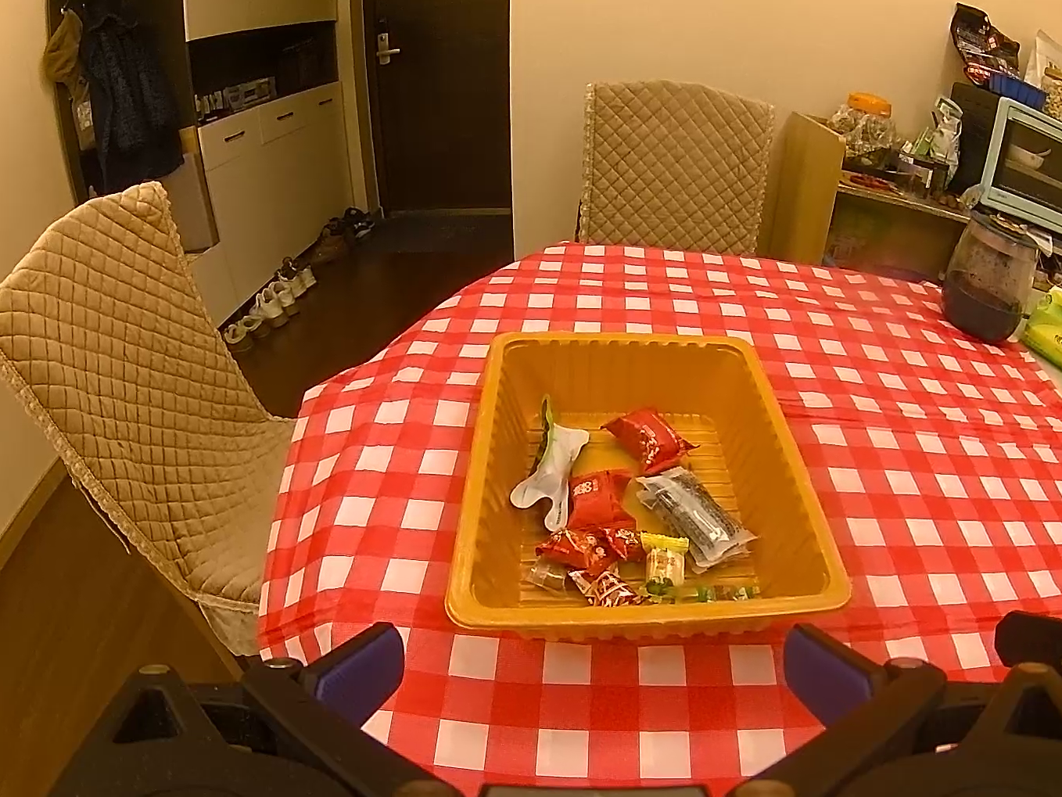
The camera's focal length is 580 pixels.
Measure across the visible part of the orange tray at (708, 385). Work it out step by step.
Actual span ≈ 21.3 cm
Opposite edges: (466, 486), (810, 486)
Span in the image = 810 − 466 = 344 px
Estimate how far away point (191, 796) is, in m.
0.05
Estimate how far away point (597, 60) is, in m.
1.20
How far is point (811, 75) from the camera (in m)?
1.15
